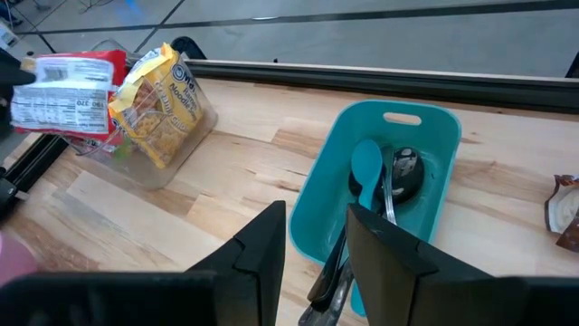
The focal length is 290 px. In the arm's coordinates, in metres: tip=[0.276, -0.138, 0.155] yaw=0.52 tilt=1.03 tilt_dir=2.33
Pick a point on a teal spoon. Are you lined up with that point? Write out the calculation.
Teal spoon: pixel (365, 172)
Spot straight below the gripper: (379, 302)
Offset right in the image ≈ 0.010 m (measured in the arm's xy plane; from this camera angle, the point appears left of the landing spot)
Offset up in the image ≈ 0.110 m
Image right, in the arm's axes = (cos(yaw), sin(yaw)) = (cos(0.52), sin(0.52)) = (0.868, 0.497)
Image up, in the arm's axes = (-sin(yaw), cos(yaw)) = (-0.497, 0.868)
Move = offset right × image right + offset up × image up = 0.010 × (0.868, 0.497) + 0.110 × (-0.497, 0.868) = (-0.046, 0.100) m
Goal = tip + move = (0.276, -0.138) + (-0.046, 0.100) = (0.230, -0.038) m
Length of the move = √((-0.046)² + 0.100²) = 0.110 m
Lined up (within 0.02 m)? 0.110 ≥ 0.02, so no
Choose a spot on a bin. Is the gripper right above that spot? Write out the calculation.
Bin: pixel (425, 136)
Spot straight below the gripper: (379, 302)
Offset right in the image ≈ 0.069 m
Offset up in the image ≈ 0.132 m
Image right, in the arm's axes = (cos(yaw), sin(yaw)) = (cos(0.52), sin(0.52)) = (0.868, 0.497)
Image up, in the arm's axes = (-sin(yaw), cos(yaw)) = (-0.497, 0.868)
Move = offset right × image right + offset up × image up = 0.069 × (0.868, 0.497) + 0.132 × (-0.497, 0.868) = (-0.006, 0.149) m
Goal = tip + move = (0.276, -0.138) + (-0.006, 0.149) = (0.270, 0.011) m
Length of the move = √((-0.006)² + 0.149²) = 0.149 m
Lined up (within 0.02 m)? 0.149 ≥ 0.02, so no
